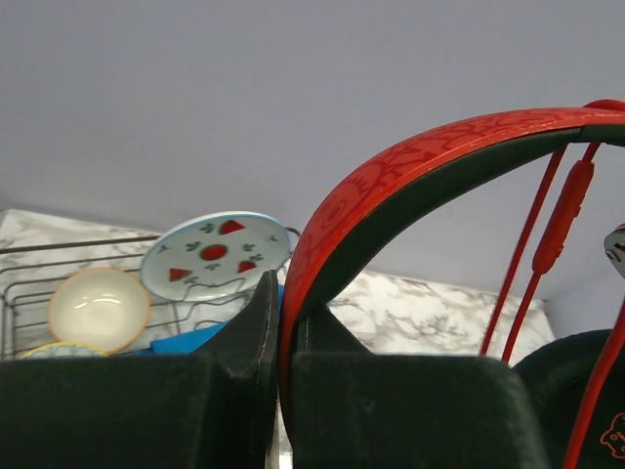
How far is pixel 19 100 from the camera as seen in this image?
1.377 ft

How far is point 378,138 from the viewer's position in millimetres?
488

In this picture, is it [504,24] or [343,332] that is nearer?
[343,332]

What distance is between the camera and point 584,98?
448mm

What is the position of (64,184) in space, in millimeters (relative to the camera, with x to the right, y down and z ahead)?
(-355, -78, 537)

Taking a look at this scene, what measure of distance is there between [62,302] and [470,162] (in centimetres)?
52.3

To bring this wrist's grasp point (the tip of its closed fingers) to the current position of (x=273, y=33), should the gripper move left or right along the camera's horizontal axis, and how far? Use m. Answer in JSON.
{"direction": "left", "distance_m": 0.034}

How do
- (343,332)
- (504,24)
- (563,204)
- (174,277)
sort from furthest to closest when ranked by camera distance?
(174,277) > (504,24) > (563,204) > (343,332)

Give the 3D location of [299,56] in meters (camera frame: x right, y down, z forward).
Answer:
(-0.016, -0.188, 0.390)

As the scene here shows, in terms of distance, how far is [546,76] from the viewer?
422 mm

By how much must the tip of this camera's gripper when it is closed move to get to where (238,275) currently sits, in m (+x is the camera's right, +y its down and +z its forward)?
(-0.112, 0.037, 0.442)

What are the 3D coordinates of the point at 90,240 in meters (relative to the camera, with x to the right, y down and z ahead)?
(-0.345, 0.003, 0.582)

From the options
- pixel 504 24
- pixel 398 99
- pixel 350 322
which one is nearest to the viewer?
pixel 504 24

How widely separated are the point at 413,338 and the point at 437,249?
17.6 cm

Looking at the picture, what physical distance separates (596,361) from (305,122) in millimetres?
386

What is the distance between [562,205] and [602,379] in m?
0.069

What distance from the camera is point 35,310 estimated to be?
0.499 m

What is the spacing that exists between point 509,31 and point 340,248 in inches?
15.84

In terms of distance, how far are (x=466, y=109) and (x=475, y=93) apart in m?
0.023

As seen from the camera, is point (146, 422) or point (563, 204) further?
point (563, 204)

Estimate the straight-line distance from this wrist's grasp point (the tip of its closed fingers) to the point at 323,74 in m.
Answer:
0.325

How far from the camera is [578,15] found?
1.213ft

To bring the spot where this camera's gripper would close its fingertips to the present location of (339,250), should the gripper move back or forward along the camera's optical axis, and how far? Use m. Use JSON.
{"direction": "back", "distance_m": 0.055}

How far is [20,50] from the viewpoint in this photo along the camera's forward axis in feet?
1.223

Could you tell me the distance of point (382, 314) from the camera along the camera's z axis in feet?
2.411

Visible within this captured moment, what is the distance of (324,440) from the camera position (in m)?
0.030
